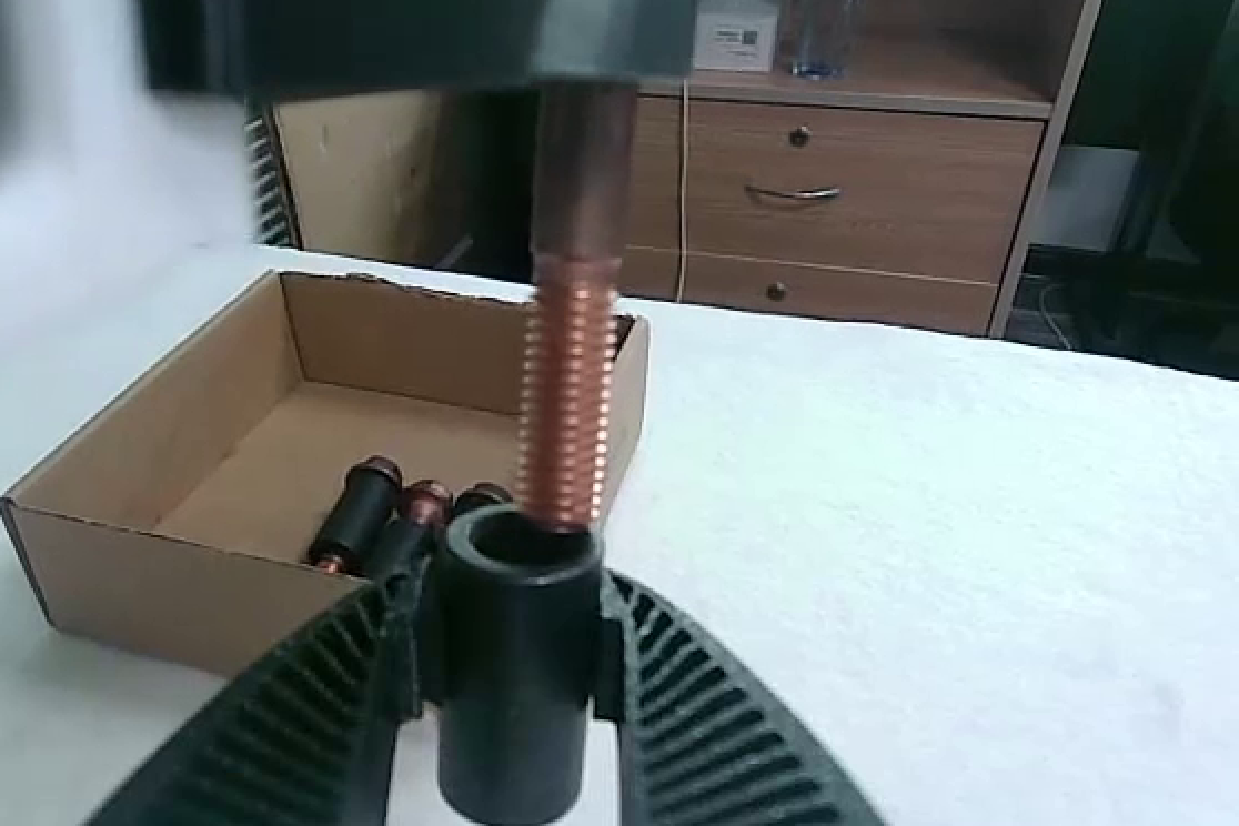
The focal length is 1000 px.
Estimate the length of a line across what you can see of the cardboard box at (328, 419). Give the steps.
Actual span: about 18.2 cm
Edge pixels: (46, 614), (500, 302)
Span in pixels = sqrt((500 - 46)^2 + (614 - 302)^2) = 551 px
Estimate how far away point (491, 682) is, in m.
0.128
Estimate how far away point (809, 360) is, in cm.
44.5
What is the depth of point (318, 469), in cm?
37.0
